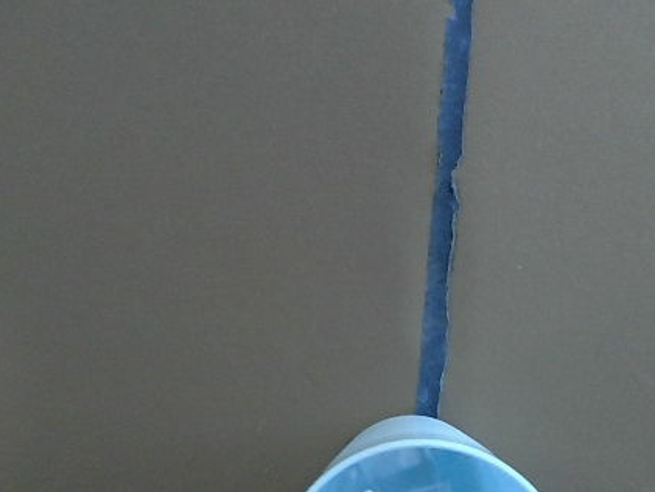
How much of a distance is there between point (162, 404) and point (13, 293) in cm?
6.9

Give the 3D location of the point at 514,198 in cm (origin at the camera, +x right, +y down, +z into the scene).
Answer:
(6.8, -1.7, 26.0)

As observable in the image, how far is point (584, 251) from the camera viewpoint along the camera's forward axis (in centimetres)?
25.8

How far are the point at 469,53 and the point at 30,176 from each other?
0.17 m

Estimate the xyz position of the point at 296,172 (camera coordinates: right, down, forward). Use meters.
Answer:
(-0.011, -0.027, 0.267)

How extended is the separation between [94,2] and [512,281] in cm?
18.5

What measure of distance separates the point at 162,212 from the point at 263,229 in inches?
1.49

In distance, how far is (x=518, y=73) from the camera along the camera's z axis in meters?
0.26

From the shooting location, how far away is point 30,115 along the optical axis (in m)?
0.28

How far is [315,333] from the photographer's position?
26.4cm

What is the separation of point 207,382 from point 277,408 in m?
0.03

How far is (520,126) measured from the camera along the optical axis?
26.1 cm

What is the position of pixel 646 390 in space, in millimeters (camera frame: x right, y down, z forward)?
(116, 52, 254)

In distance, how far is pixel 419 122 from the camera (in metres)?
0.26

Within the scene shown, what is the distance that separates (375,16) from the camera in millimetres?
266

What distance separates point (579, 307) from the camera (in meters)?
0.26

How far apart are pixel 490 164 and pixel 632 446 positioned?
115 millimetres

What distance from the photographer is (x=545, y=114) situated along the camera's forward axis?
0.26 meters
